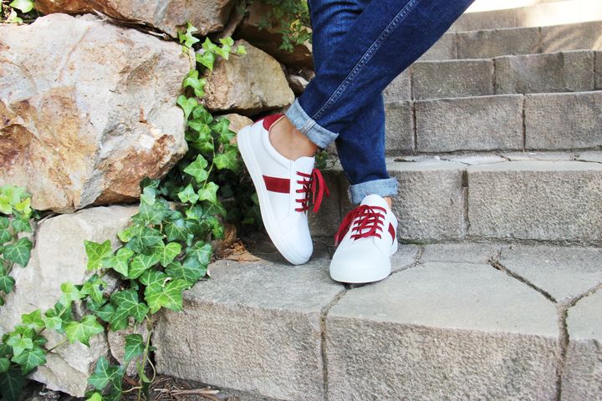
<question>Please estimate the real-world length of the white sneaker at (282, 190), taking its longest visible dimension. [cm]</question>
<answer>I'd put the white sneaker at (282, 190) at 26 centimetres.</answer>
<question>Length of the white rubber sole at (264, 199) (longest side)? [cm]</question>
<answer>Roughly 26 centimetres.</answer>
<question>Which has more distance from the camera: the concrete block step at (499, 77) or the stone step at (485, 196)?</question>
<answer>The concrete block step.</answer>
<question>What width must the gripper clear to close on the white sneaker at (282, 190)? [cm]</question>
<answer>12 centimetres</answer>
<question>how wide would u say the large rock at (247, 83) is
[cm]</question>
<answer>The large rock at (247, 83): about 16 centimetres.</answer>
